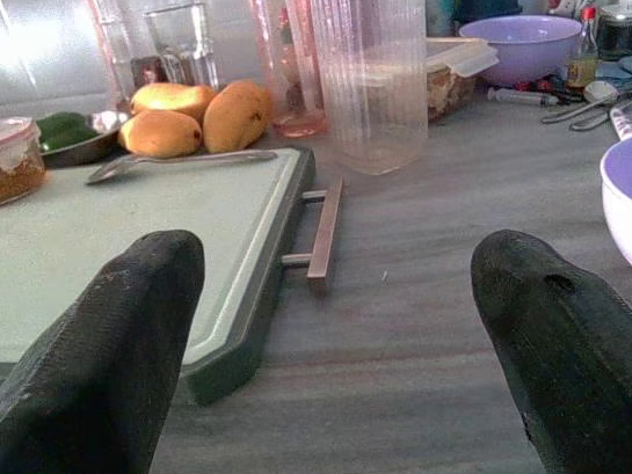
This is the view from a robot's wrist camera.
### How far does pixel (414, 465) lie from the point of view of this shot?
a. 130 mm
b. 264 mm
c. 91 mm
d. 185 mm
d

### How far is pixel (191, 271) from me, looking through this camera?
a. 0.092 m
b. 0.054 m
a

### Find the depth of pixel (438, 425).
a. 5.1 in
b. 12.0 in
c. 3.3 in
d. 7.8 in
d

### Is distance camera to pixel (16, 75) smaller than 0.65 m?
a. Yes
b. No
b

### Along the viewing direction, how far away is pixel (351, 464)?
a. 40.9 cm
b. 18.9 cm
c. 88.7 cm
b

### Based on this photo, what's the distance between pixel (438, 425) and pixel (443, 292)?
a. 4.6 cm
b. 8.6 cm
b

